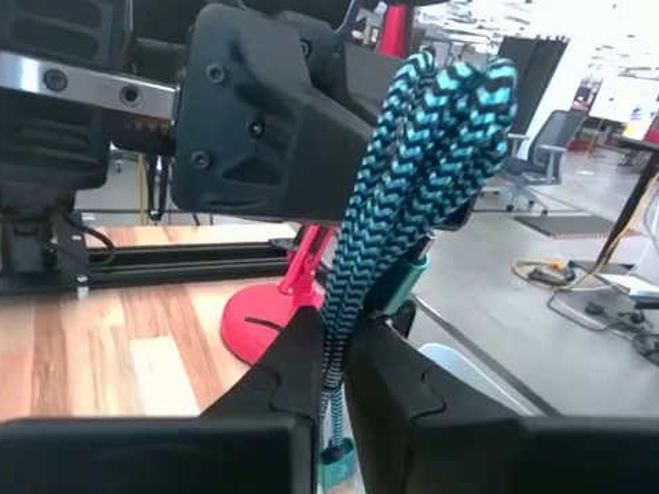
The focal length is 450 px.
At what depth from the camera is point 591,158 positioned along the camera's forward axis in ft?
18.017

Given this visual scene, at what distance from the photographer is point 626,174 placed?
17.737 feet

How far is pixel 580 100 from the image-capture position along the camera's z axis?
16.376ft

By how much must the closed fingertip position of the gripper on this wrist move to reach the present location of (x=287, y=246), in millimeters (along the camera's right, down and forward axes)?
(-67, -20, 593)

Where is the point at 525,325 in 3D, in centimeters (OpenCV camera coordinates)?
(112.5, 45.9, 271.2)

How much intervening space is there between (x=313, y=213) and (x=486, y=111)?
59 mm

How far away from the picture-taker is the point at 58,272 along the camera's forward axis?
0.488 m

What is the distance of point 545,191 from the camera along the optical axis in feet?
17.803

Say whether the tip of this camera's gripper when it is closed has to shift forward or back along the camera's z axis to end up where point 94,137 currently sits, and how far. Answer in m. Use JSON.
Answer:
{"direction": "forward", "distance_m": 0.023}

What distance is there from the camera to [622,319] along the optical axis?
299.1 cm

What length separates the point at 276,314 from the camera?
505 mm

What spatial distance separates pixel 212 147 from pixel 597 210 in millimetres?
5871

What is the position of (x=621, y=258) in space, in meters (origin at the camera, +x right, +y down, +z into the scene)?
(2.239, 0.091, 3.678)

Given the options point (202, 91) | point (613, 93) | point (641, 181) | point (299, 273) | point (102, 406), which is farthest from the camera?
point (613, 93)

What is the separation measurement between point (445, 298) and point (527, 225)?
91.25 inches

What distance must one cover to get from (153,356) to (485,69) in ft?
1.444

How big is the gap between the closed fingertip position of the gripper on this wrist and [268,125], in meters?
0.055

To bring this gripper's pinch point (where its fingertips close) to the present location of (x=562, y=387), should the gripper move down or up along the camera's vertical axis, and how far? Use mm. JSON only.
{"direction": "down", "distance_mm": 645}

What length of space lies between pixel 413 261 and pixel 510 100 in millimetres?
34

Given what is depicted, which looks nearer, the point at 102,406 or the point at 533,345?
the point at 102,406

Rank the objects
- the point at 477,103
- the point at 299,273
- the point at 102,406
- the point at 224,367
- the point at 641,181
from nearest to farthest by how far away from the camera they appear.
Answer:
the point at 477,103 < the point at 102,406 < the point at 224,367 < the point at 299,273 < the point at 641,181

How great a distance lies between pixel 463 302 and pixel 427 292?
21.8 centimetres

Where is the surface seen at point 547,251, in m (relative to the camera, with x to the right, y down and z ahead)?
(1.851, 0.042, 4.030)

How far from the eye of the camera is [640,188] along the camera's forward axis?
121.77 inches

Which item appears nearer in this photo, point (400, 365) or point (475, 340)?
point (400, 365)

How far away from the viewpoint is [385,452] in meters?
0.072

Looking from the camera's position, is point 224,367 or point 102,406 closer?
point 102,406
